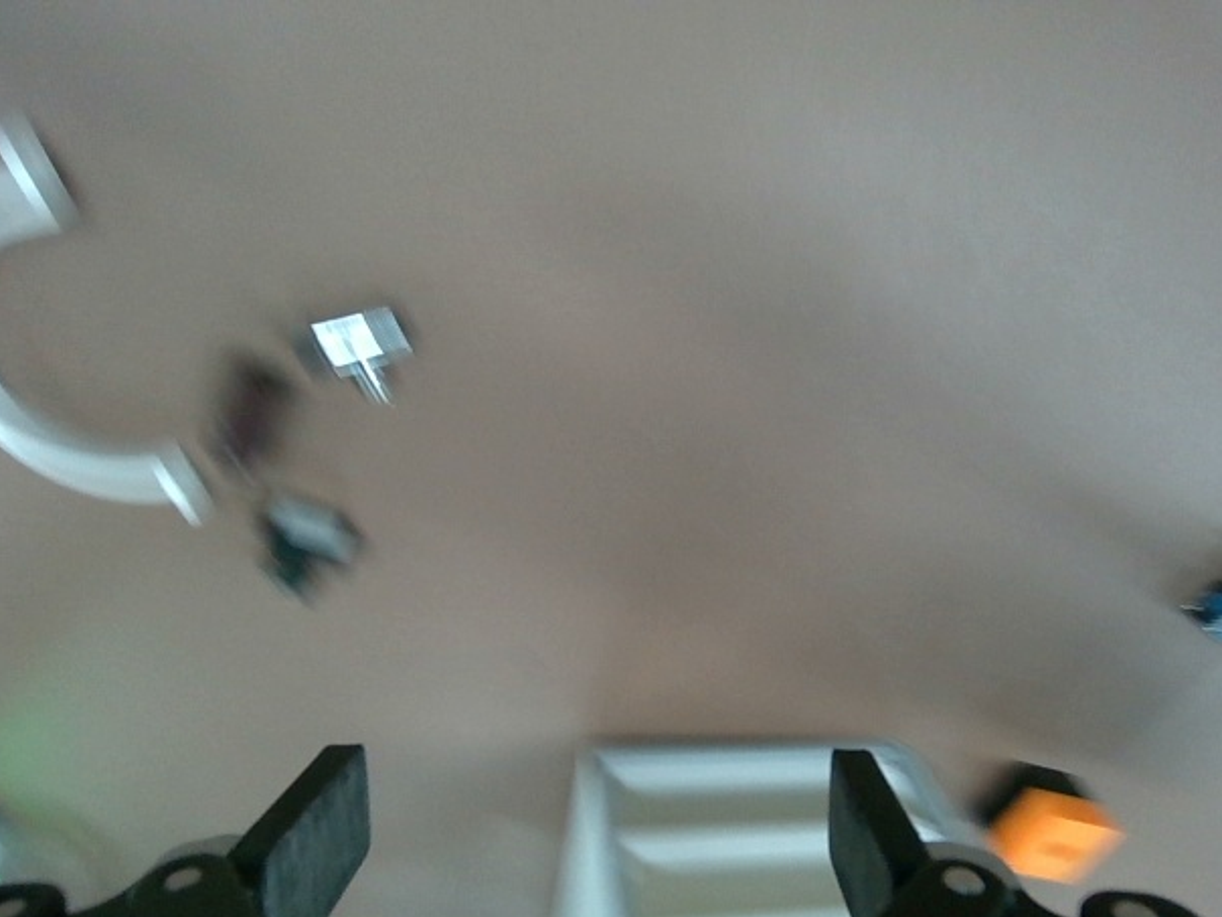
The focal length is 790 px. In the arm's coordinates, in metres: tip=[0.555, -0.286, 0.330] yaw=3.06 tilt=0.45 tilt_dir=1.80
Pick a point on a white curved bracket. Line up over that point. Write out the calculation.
White curved bracket: pixel (31, 201)
Going straight down, the gripper lands at: (542, 322)
Gap right in the picture ≈ -0.243 m
Gap up in the picture ≈ 0.078 m
Picture right, in the arm's axes = (cos(yaw), sin(yaw)) = (cos(3.06), sin(3.06)) = (-0.997, 0.082)
Picture up, in the arm's axes = (-sin(yaw), cos(yaw)) = (-0.082, -0.997)
Move = gap right × picture right + gap up × picture up = -0.243 × (-0.997, 0.082) + 0.078 × (-0.082, -0.997) = (0.236, -0.098) m
Target = tip + move = (0.555, -0.286) + (0.236, -0.098) = (0.791, -0.384) m
Distance to move = √(0.236² + (-0.098)²) = 0.256 m
Lined up to begin with (within 0.02 m)? 0.256 ≥ 0.02, so no
